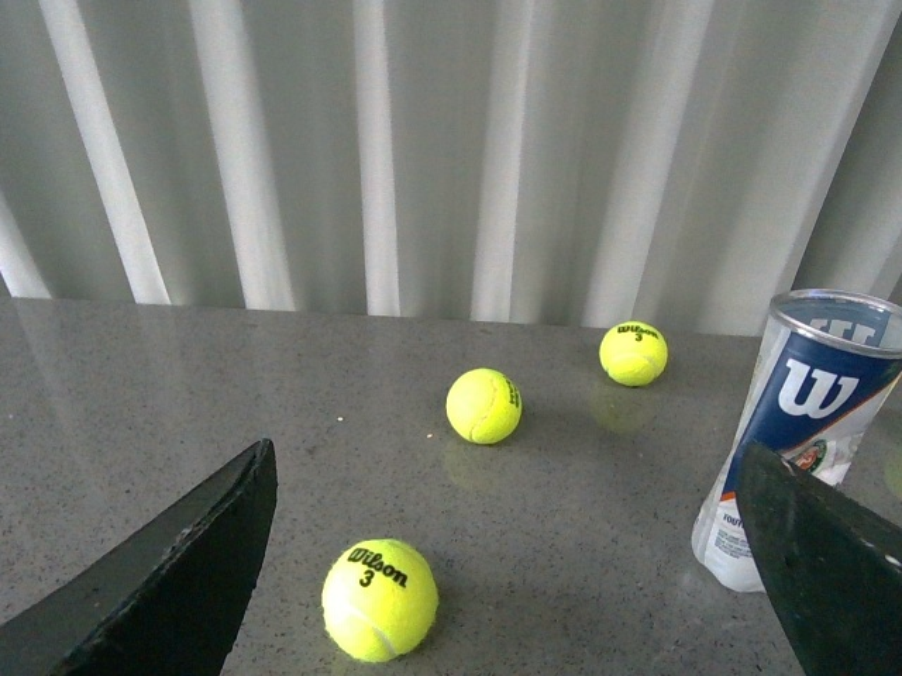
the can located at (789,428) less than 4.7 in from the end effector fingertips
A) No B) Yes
A
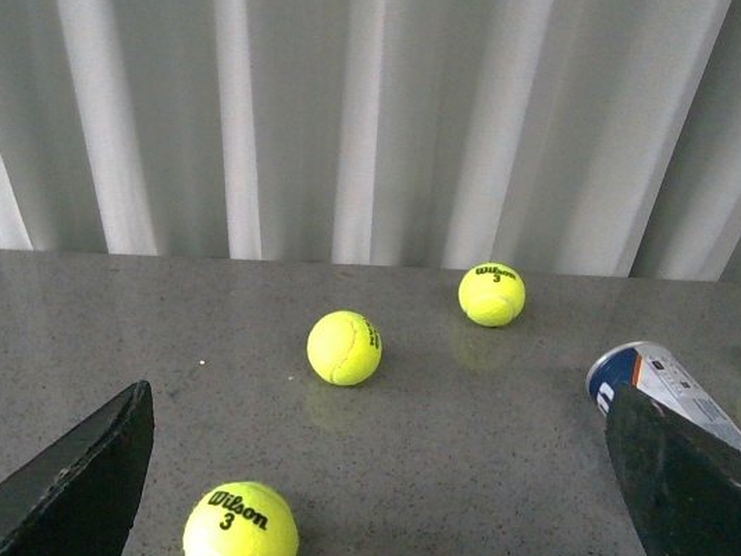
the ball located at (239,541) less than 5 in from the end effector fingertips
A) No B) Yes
A
